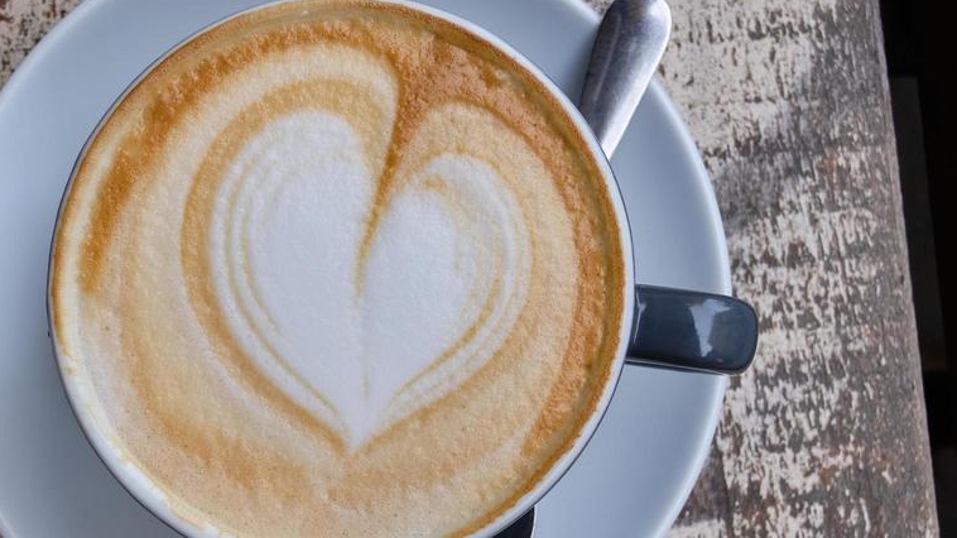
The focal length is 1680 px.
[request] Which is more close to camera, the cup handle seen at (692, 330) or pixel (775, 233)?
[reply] The cup handle seen at (692, 330).
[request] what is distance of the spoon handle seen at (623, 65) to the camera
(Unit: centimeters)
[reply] 33.4 cm.
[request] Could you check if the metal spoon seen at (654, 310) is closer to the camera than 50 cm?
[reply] Yes.
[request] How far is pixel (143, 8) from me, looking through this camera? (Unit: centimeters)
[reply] 33.4 cm.
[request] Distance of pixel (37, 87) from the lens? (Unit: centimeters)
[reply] 33.3 cm.
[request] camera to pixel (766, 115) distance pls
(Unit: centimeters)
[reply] 35.7 cm.
